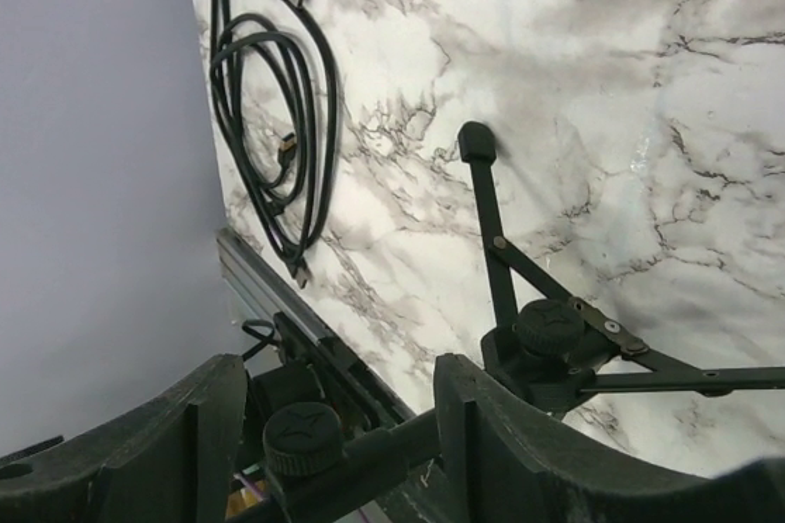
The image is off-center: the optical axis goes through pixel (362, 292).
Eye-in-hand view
1. Estimate the camera-relative 3D coordinates of the round black knob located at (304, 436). Units: m. Axes: x right, y down, z forward.
(-0.016, 0.039, 0.149)
